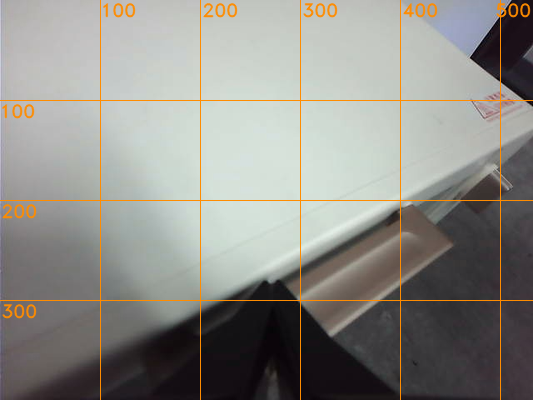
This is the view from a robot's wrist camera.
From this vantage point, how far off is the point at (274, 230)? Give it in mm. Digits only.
131
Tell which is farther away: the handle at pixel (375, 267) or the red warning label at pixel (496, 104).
red warning label
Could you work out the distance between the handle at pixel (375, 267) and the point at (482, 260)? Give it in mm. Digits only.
367
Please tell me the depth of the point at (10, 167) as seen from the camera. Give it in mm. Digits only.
124
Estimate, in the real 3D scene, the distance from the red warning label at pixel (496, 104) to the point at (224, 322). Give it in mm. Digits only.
211
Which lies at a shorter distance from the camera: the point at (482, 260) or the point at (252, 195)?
point at (252, 195)
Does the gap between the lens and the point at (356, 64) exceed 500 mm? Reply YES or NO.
NO
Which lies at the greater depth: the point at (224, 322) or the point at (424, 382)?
point at (424, 382)
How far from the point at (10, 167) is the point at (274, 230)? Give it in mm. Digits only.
89
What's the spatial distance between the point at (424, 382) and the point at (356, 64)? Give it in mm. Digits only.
278
